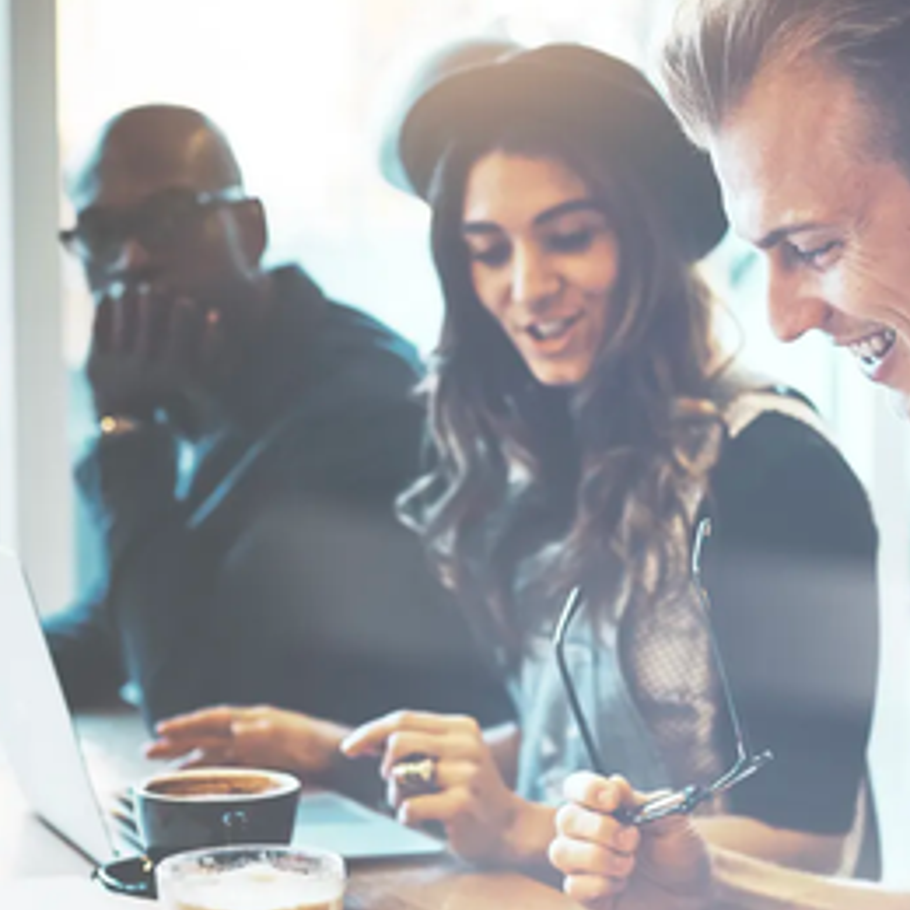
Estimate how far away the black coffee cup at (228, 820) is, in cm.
131.9
